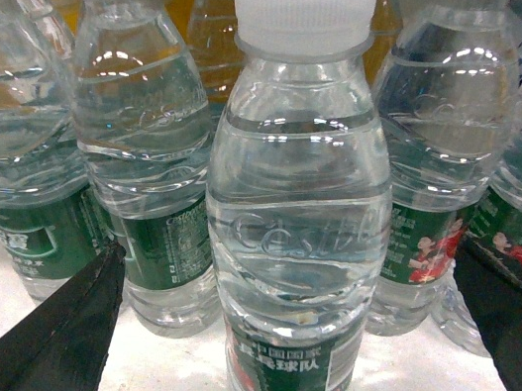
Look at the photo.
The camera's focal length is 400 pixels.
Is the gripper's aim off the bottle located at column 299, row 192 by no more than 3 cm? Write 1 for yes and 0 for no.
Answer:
1
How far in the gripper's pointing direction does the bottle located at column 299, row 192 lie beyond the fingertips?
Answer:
8 mm
